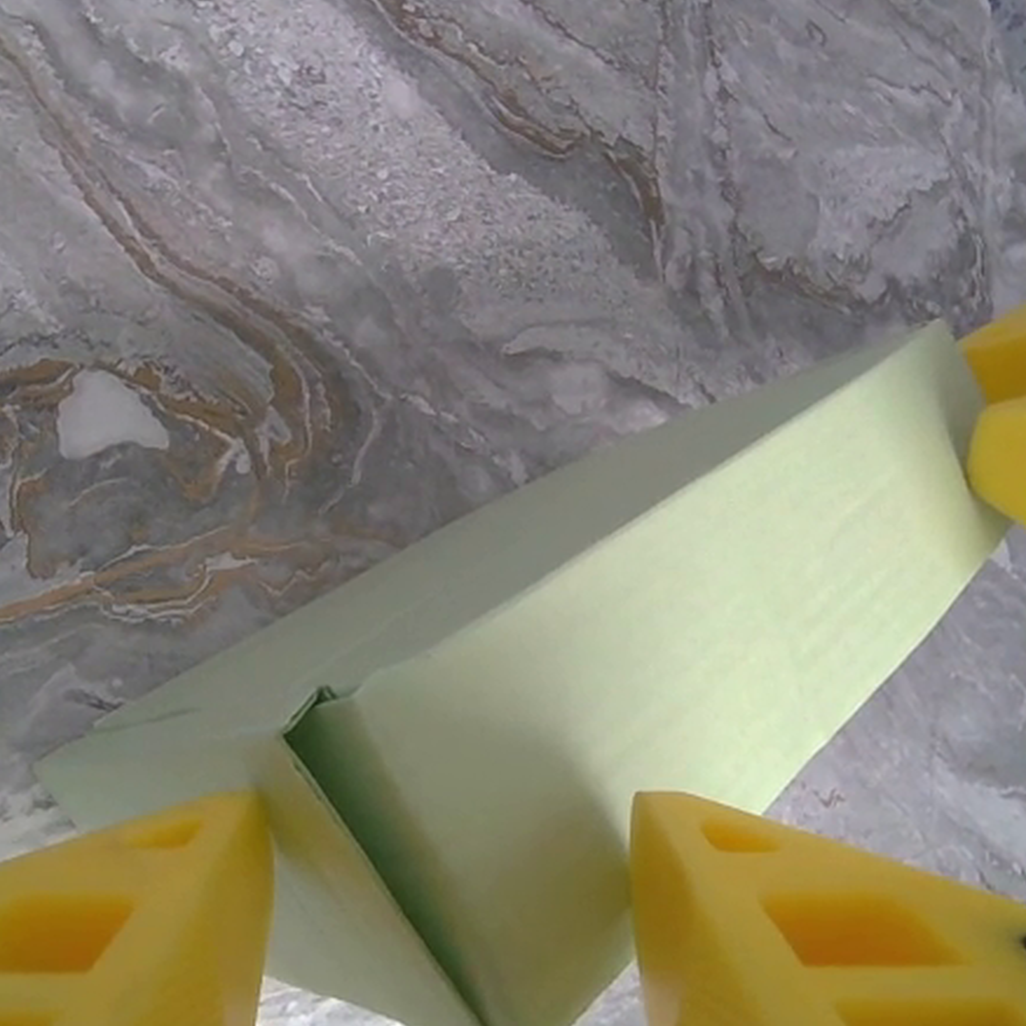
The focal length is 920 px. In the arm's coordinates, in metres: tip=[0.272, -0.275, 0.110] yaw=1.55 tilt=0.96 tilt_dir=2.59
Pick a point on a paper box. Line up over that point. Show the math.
Paper box: at (675, 612)
Going straight down, the gripper lands at: (448, 843)
Offset right in the picture ≈ 0.027 m
Offset up in the picture ≈ 0.027 m
Picture right, in the arm's axes = (cos(yaw), sin(yaw)) = (cos(1.55), sin(1.55)) = (0.021, 1.000)
Picture up, in the arm's axes = (-sin(yaw), cos(yaw)) = (-1.000, 0.021)
Move = offset right × picture right + offset up × picture up = 0.027 × (0.021, 1.000) + 0.027 × (-1.000, 0.021) = (-0.026, 0.028) m
New position = tip + move = (0.272, -0.275) + (-0.026, 0.028) = (0.246, -0.247) m
Length of the move = √((-0.026)² + 0.028²) = 0.038 m
Lined up before the move (within 0.02 m)? 0.038 ≥ 0.02, so no
